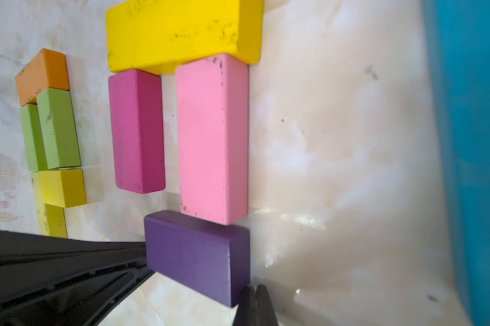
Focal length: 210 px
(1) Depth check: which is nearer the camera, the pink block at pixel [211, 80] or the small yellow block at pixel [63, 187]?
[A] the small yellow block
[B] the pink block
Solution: B
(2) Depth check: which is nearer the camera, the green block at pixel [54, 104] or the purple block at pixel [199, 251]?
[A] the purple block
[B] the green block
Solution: A
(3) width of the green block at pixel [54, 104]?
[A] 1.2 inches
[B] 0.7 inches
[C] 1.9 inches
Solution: A
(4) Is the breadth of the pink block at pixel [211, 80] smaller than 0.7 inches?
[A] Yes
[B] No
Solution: B
